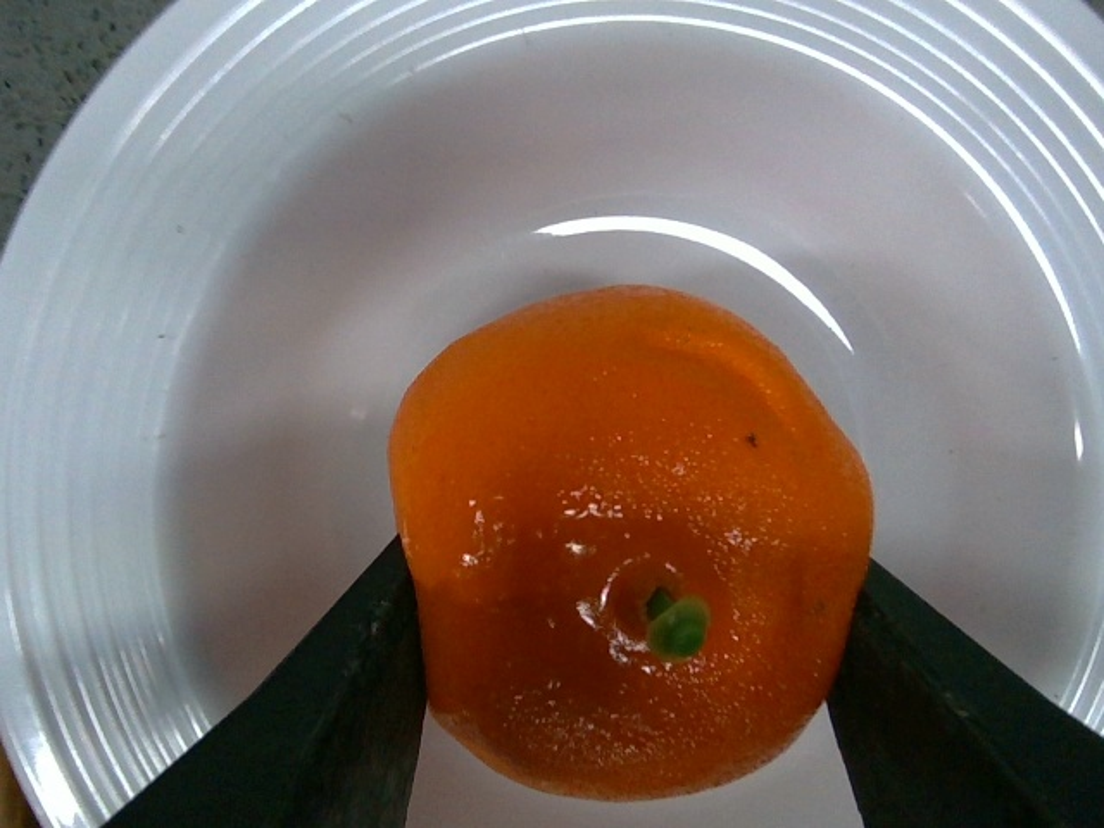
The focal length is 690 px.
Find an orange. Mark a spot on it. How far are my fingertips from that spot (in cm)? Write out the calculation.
Where the fingertips would meet: at (620, 549), depth ≈ 10.2 cm
Orange: at (611, 456), depth ≈ 7.8 cm
Forward = object depth − fingertip depth = 7.8 − 10.2 = -2.4 cm
Right of the fingertips ≈ -0.3 cm
Down from the fingertips ≈ -1.5 cm
Total distance = √(forward² + right² + down²) = √((-2.4)² + (-0.3)² + (-1.5)²) = 2.8 cm
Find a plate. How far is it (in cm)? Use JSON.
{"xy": [301, 190], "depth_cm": 11.4}
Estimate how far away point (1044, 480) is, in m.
0.132
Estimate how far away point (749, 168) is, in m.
0.131
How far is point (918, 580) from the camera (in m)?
0.139
